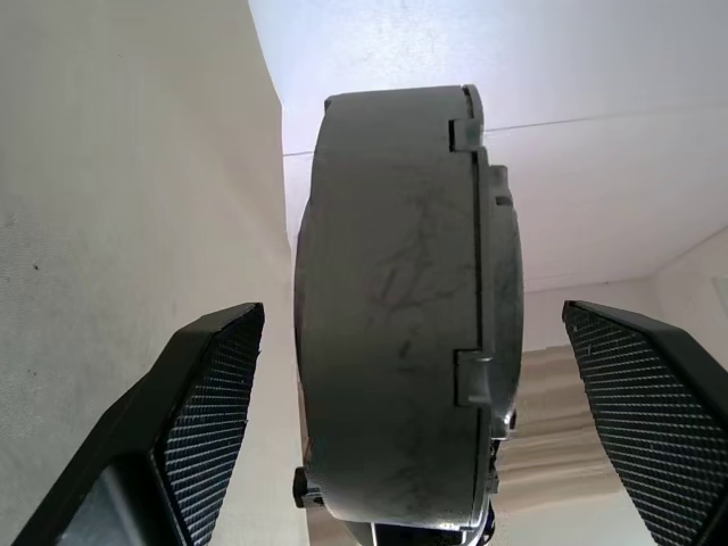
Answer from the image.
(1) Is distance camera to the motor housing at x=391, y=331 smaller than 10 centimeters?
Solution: yes
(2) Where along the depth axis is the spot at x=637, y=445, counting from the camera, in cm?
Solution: 7.9 centimeters
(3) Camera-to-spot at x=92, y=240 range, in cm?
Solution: 22.8 centimeters
